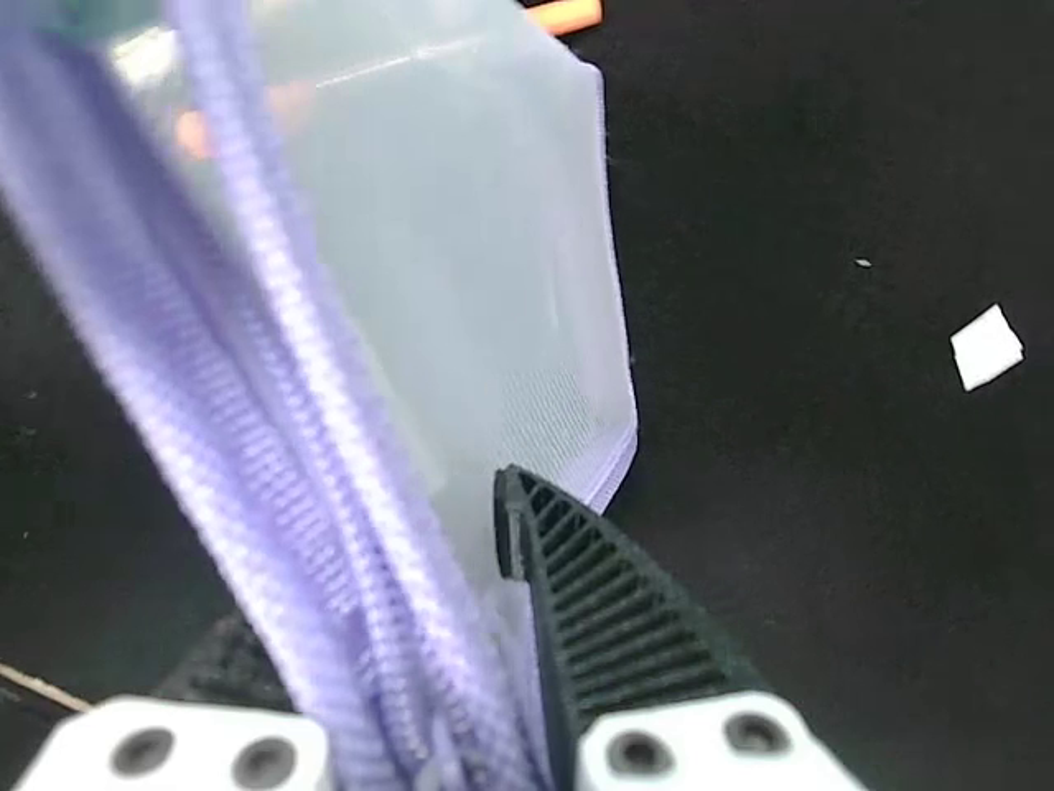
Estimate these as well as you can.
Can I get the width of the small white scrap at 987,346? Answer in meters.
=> About 0.024 m
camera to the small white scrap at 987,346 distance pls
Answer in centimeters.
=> About 26.6 cm
